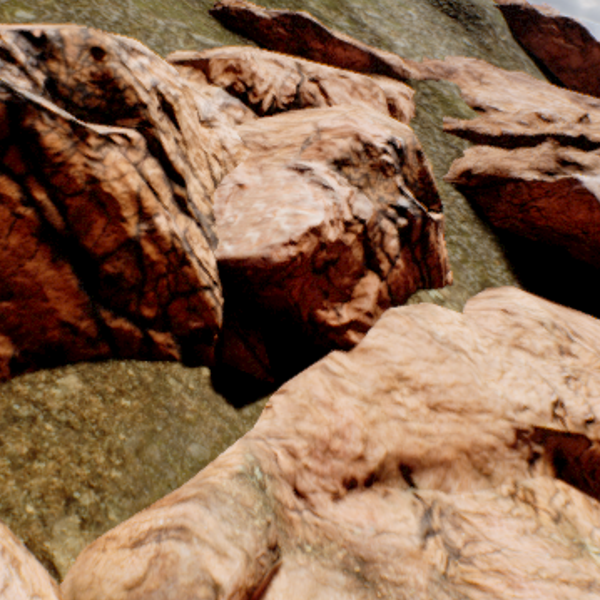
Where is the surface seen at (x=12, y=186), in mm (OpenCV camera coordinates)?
(-8811, -3505, 15415)

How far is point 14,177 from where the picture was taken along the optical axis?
15.4 meters

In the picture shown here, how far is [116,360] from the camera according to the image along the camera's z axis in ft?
59.4

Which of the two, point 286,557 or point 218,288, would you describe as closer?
point 286,557

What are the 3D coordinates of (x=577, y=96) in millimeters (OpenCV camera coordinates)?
(31480, -23531, 60128)

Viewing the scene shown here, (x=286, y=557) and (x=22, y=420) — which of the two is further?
(x=286, y=557)

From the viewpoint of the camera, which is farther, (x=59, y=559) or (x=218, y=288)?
(x=218, y=288)

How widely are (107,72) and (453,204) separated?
25.6 m

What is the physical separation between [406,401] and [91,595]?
39.5ft

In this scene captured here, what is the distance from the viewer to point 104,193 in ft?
56.0

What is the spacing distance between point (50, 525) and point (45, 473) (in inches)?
52.0

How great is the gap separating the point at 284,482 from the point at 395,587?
4.13m

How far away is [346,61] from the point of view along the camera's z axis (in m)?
40.4

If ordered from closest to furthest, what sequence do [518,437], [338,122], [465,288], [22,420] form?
[22,420], [518,437], [338,122], [465,288]

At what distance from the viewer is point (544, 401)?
2329cm

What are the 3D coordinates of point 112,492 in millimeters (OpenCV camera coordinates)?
(-5347, 5255, 15949)

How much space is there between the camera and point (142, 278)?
18193 millimetres

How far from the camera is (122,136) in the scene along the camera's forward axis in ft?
58.2

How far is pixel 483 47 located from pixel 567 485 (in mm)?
55621

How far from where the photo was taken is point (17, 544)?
46.0 feet

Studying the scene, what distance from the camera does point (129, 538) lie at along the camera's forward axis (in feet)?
48.6

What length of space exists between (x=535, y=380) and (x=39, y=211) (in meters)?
20.6

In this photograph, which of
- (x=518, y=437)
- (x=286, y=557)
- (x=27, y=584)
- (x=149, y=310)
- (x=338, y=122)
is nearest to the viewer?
(x=27, y=584)
